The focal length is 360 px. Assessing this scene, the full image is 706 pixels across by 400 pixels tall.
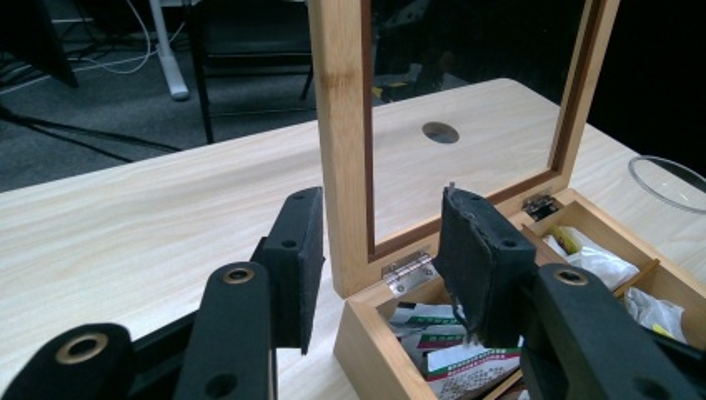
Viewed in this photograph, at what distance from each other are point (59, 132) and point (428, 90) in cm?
159.1

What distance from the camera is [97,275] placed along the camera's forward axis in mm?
273

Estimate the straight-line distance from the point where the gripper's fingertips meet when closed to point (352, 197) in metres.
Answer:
0.070

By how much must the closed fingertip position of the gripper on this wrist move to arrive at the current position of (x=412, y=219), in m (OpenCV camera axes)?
(0.027, 0.004, 0.108)

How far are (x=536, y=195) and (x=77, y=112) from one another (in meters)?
1.698

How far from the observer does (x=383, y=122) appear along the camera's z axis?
18.0 cm

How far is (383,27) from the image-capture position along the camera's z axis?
0.158m

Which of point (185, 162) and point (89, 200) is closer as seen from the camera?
point (89, 200)

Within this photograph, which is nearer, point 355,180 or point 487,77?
point 355,180

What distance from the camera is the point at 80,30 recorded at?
183.1cm

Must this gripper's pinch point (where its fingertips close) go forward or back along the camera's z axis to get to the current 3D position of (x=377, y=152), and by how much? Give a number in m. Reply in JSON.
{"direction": "forward", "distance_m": 0.072}

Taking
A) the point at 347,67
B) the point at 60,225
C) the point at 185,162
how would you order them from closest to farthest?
the point at 347,67 < the point at 60,225 < the point at 185,162

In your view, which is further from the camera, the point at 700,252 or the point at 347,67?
the point at 700,252

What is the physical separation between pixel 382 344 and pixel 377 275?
0.040m

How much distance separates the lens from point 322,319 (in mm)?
275

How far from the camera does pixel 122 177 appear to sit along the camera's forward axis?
34.8 centimetres

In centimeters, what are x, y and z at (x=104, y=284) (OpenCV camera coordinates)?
(-18.7, 6.3, 27.0)

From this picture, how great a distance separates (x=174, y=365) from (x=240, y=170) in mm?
331

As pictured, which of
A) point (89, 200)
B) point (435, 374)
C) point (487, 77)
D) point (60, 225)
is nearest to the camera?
point (435, 374)

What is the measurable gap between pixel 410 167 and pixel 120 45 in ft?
7.060

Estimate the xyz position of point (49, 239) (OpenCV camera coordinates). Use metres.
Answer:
(-0.246, 0.032, 0.290)

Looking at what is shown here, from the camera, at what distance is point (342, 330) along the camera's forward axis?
22.7cm

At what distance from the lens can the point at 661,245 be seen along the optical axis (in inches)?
15.02

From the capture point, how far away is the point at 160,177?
35.5 cm

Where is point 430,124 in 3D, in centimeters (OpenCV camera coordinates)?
(4.3, -4.2, 20.1)

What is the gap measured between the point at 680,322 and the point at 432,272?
191mm

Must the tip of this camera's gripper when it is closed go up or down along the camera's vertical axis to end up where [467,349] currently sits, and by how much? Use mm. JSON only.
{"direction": "down", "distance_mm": 68}
